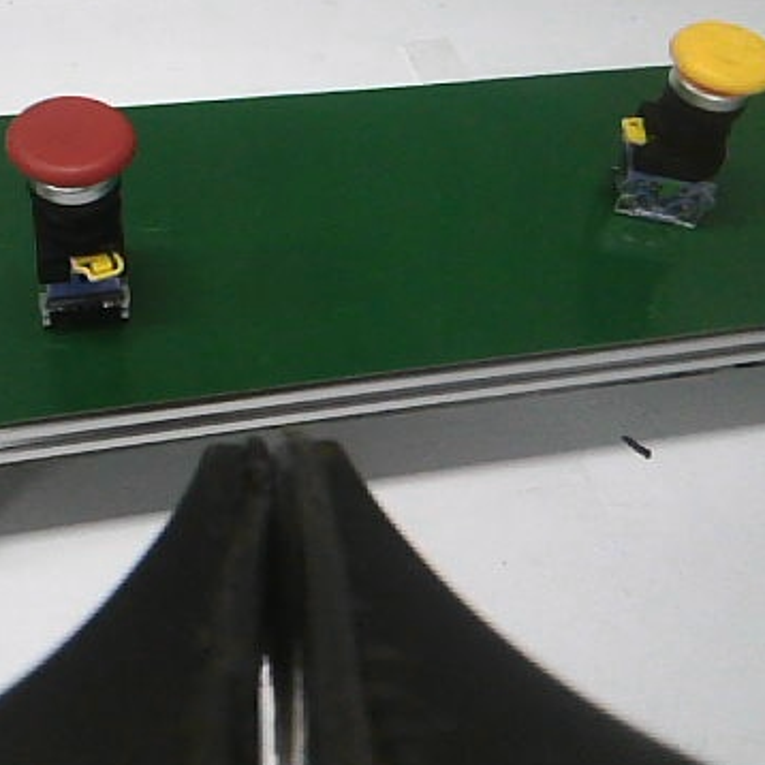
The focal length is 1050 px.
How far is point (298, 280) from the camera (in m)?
0.38
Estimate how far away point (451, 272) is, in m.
0.39
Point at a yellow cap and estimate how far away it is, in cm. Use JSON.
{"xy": [723, 60], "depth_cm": 37.7}
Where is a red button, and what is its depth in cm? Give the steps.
Location: (71, 142)
Endpoints: (7, 142), (135, 142)
Span in the image = 135 − 7 = 128 px
True span ≈ 3.8 cm
Depth = focal length × true span / span in the image = 1050 × 3.8 / 128 = 31.2 cm
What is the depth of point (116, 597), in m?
0.08
